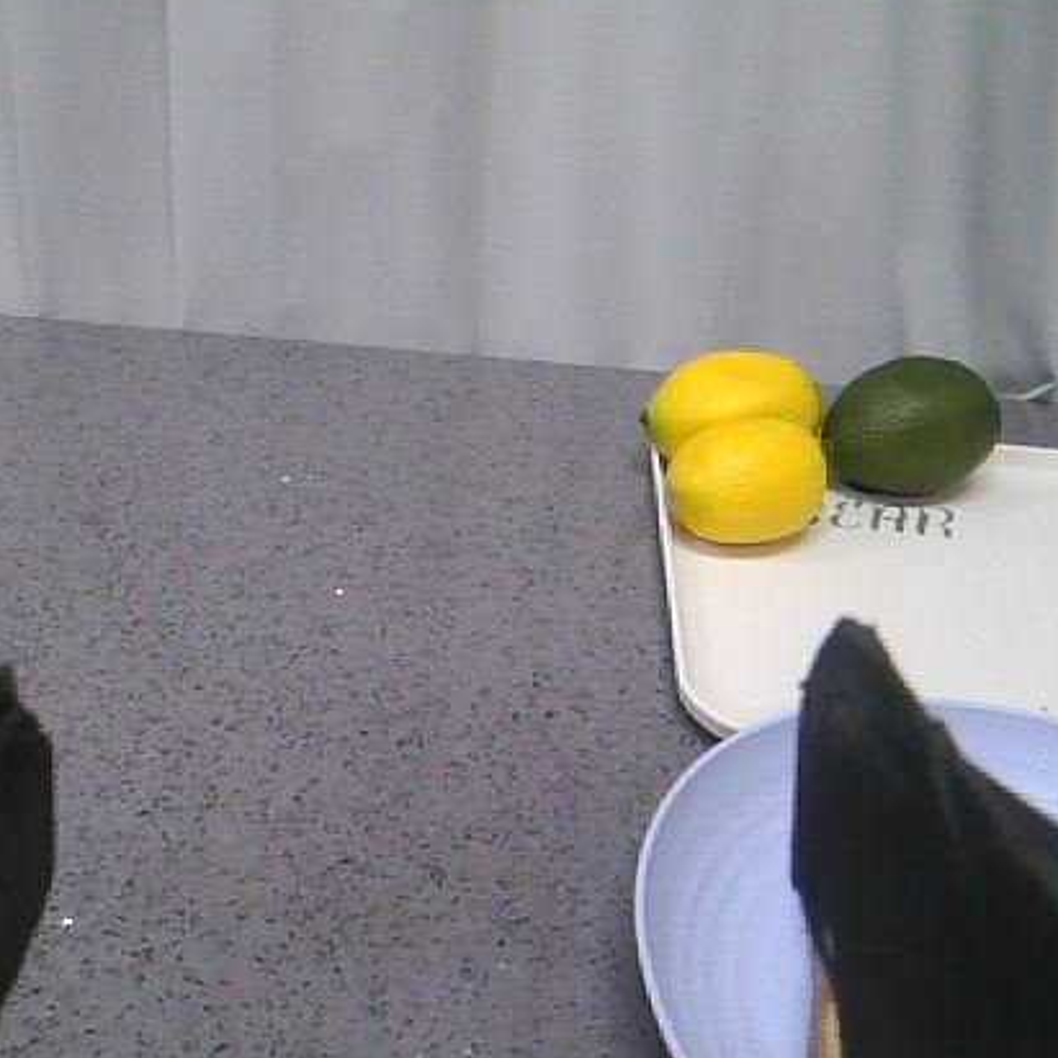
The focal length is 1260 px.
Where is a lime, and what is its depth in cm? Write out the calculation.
Location: (909, 428)
Edges: (911, 356), (911, 495)
Apparent size = 495 - 356 = 139 px
True size ~ 6.7 cm
Distance from the camera = focal length * true size / apparent size = 1260 * 6.7 / 139 = 60.7 cm
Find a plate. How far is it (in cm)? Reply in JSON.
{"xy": [716, 907], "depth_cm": 37.2}
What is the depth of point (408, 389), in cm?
71.6
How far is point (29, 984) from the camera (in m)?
0.343
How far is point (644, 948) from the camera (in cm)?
32.4
